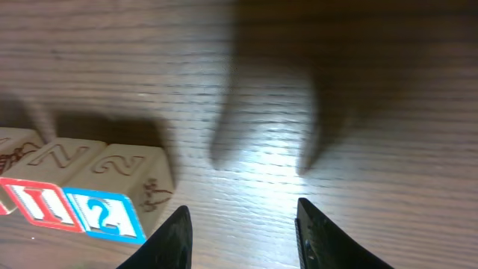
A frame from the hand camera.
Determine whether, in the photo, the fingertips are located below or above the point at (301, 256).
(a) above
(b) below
a
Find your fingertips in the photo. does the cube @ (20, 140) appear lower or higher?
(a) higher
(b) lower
a
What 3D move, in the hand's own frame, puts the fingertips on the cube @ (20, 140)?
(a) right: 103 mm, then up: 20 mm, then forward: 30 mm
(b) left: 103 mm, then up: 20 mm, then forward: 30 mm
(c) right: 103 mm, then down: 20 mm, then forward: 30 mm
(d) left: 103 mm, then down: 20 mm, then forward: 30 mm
b
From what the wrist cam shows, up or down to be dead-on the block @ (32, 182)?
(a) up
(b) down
a
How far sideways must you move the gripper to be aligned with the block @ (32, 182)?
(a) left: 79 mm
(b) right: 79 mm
a
